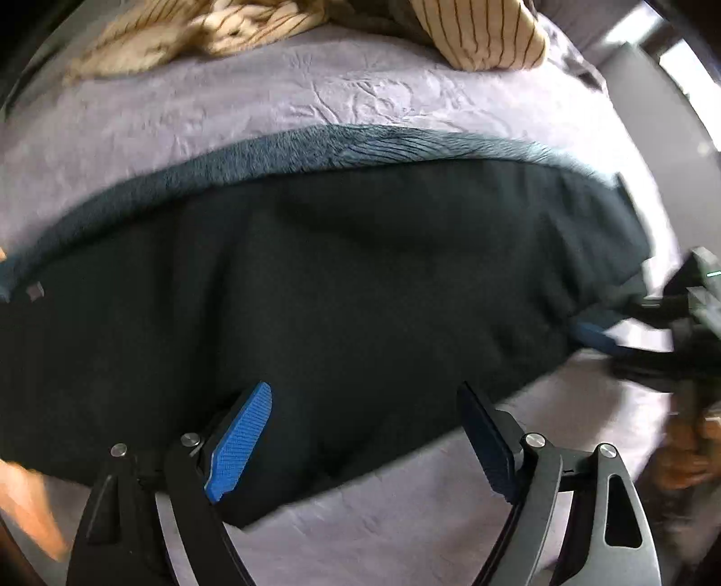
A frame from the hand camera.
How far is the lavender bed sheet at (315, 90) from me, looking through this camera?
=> About 18.2 cm
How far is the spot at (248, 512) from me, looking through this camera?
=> About 11.8 cm
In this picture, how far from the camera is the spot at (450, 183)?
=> About 18.0 cm
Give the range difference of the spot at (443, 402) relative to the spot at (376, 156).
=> About -2.5 cm
